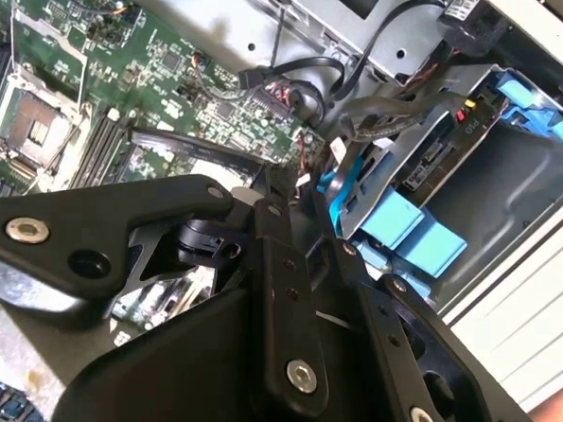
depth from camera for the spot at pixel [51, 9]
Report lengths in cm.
About 29.9 cm.

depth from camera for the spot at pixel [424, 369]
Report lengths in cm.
About 9.9 cm.

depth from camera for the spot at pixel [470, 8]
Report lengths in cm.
About 17.5 cm.

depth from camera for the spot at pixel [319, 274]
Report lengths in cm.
About 11.6 cm.

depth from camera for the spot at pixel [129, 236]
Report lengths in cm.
About 7.8 cm.

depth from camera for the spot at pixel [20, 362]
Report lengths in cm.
About 6.2 cm.

